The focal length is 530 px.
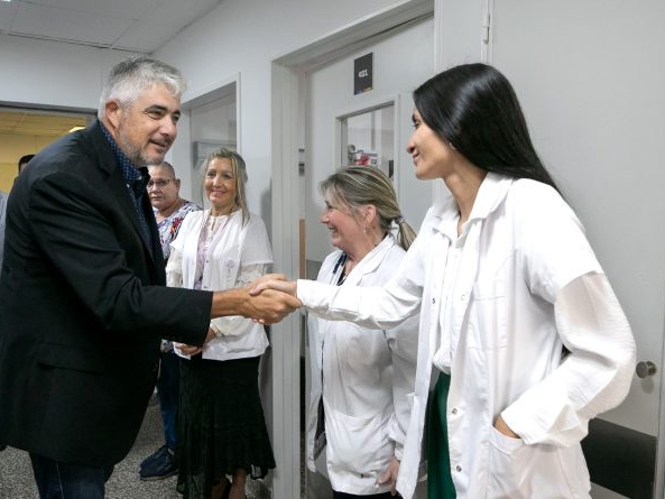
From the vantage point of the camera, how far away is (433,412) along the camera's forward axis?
1342mm

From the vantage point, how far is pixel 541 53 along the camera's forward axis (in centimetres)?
149

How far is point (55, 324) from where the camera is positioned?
4.12 ft

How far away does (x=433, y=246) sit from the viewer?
4.33ft

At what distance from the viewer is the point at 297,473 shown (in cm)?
266

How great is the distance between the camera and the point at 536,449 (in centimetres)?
103

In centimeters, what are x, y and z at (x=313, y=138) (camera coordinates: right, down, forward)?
(-10, -55, 262)

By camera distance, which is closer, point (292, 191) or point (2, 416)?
point (2, 416)

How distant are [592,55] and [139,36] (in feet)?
10.6

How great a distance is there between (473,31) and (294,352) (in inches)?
66.0

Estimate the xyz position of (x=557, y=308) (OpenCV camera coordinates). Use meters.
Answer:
(0.41, 0.11, 1.00)

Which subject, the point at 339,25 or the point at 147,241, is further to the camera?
the point at 339,25

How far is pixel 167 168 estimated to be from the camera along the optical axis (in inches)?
121

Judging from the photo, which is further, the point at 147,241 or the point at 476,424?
the point at 147,241

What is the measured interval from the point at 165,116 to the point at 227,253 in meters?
1.05

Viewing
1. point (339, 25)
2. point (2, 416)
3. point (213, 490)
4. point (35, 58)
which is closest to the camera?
point (2, 416)

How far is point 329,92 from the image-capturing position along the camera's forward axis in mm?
2498

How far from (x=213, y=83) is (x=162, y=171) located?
2.03 ft

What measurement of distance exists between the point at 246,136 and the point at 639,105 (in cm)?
198

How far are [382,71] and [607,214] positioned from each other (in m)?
1.12

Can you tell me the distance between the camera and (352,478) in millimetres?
1646

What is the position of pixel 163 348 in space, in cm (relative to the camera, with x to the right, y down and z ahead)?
(-96, 56, 292)

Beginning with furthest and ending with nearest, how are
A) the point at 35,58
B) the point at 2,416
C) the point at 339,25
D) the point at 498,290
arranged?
the point at 35,58
the point at 339,25
the point at 2,416
the point at 498,290
